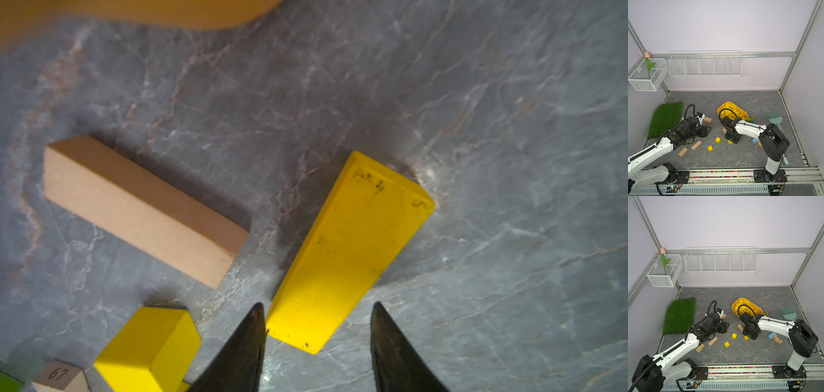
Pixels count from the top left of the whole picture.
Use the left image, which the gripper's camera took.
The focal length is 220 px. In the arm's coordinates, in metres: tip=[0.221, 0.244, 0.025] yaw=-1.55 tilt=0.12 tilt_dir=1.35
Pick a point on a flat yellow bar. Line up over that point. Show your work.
Flat yellow bar: pixel (350, 251)
Where the gripper would land: (316, 314)
Gap right in the image ≈ 0.012 m
Gap up in the image ≈ 0.033 m
Image right, in the arm's axes = (cos(yaw), sin(yaw)) = (cos(-1.55), sin(-1.55)) = (0.021, -1.000)
Image up, in the arm's axes = (-sin(yaw), cos(yaw)) = (1.000, 0.021)
Move = gap right * image right + gap up * image up = 0.012 * (0.021, -1.000) + 0.033 * (1.000, 0.021) = (0.033, -0.011) m
Goal = tip + move = (0.221, 0.244) + (0.033, -0.011) = (0.254, 0.233) m
Length of the move = sqrt(0.033^2 + (-0.011)^2) = 0.035 m
Lined up already (within 0.02 m)? 0.035 >= 0.02, so no
